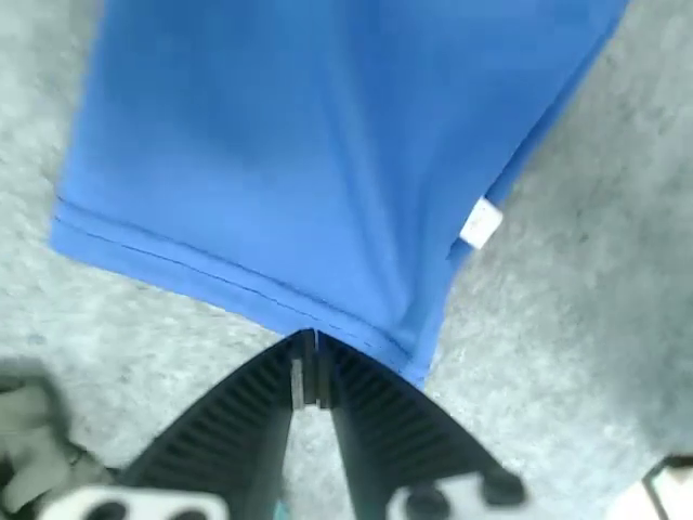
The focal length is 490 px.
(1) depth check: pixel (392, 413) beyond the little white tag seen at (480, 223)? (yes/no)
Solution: No.
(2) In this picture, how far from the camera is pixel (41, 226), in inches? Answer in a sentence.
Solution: Seen from the camera, pixel (41, 226) lies at a depth of 7.1 inches.
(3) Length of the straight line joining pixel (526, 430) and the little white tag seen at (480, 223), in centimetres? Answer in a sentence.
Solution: The direct distance between pixel (526, 430) and the little white tag seen at (480, 223) works out to 10.3 centimetres.
